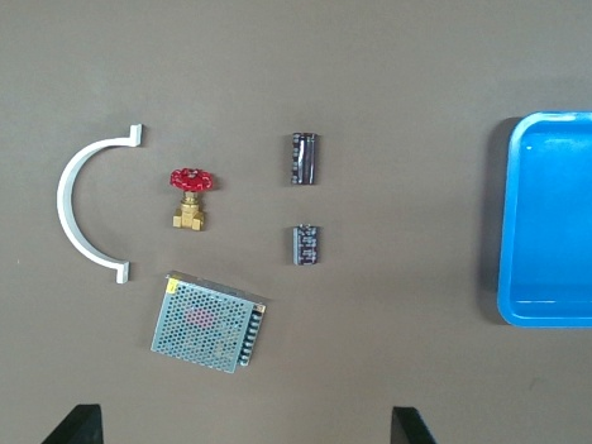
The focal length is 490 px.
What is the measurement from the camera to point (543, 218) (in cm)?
63.3

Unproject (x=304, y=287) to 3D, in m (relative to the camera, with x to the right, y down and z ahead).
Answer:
(0.010, 0.086, 0.639)

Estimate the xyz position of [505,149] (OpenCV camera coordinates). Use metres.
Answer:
(0.260, -0.089, 0.624)

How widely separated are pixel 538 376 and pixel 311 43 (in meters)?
0.527

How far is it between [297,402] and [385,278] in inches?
8.15

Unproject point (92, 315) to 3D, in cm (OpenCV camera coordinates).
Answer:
(-27.1, 12.5, 63.6)

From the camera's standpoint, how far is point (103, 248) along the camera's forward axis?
0.627m

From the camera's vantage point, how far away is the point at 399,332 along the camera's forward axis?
64.9 centimetres

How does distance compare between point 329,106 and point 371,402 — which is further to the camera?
point 371,402

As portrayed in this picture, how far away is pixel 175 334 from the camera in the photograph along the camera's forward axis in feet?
2.014

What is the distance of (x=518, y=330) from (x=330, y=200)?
0.999ft

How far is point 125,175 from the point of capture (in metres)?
0.617

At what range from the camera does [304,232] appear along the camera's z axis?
0.606 m

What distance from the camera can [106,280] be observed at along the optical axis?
63.2cm

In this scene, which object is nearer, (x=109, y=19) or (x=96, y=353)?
(x=109, y=19)

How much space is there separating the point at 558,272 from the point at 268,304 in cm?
37.8

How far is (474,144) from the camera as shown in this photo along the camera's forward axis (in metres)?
0.623

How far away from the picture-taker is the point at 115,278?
0.632m

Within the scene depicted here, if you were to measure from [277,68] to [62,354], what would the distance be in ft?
1.543

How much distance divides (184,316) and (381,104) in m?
0.361

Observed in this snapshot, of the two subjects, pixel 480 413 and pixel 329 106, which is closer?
pixel 329 106
